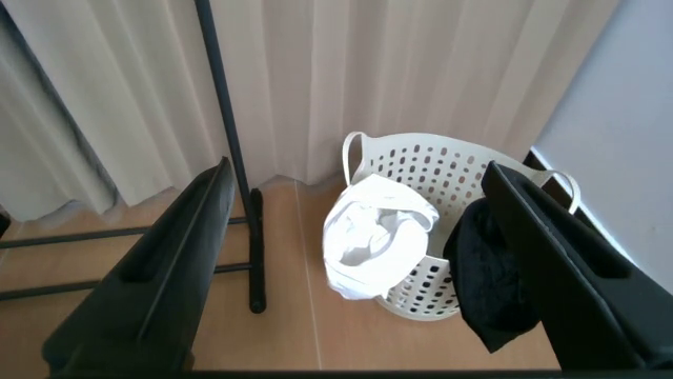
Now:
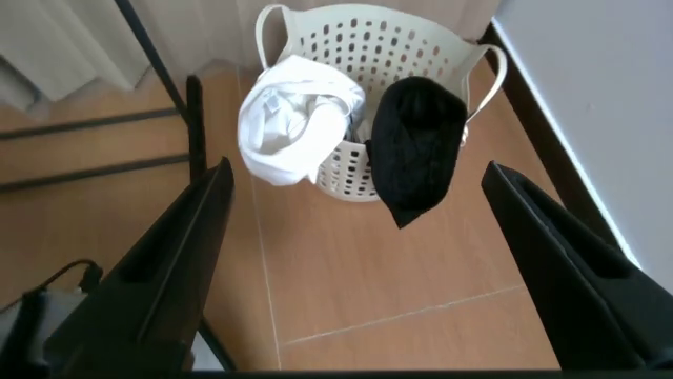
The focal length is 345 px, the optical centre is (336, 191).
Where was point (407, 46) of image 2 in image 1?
[466, 169]
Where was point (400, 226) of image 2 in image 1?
[491, 350]
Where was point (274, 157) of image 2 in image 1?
[357, 269]
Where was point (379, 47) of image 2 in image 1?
[438, 170]
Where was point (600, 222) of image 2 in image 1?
out of view
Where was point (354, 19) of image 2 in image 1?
[417, 145]
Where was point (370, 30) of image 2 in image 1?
[431, 154]
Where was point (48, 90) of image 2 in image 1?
[128, 196]
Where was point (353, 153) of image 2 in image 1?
[433, 268]
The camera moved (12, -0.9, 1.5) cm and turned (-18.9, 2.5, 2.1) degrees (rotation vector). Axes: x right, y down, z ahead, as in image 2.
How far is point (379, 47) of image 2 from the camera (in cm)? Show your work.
Match in image 1: (438, 170)
Lens distortion: small
Without the rotation = (438, 170) rotated by (18.9, -2.5, -2.1) degrees = (426, 46)
Shift in x = 426 - 379 = 47 px
Pixels from centre = 426 - 336 = 90 px
Depth = (focal length * move right - pixels from centre * move ahead) / shift = (345 * 12 - 90 * 1.5) / 47 = (4140 - 135) / 47 = 4005 / 47 = 85.2 cm
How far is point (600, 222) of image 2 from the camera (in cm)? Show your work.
Match in image 1: out of view, so can't triangulate
Depth by eye: about 87.9 cm
